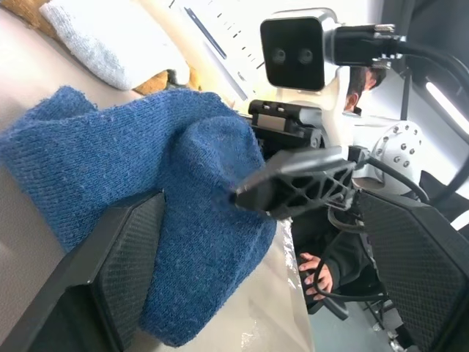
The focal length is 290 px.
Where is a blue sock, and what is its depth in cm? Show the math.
Location: (169, 191)
Edges: (59, 89), (246, 276)
Size in pixels = sqrt((246 - 59)**2 + (276 - 89)**2) = 264 px
Actual size ~ 9.3 cm
Depth = focal length * actual size / size in pixels = 290 * 9.3 / 264 = 10.2 cm
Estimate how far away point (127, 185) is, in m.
0.087
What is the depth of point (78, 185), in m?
0.072
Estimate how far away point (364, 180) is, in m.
0.243
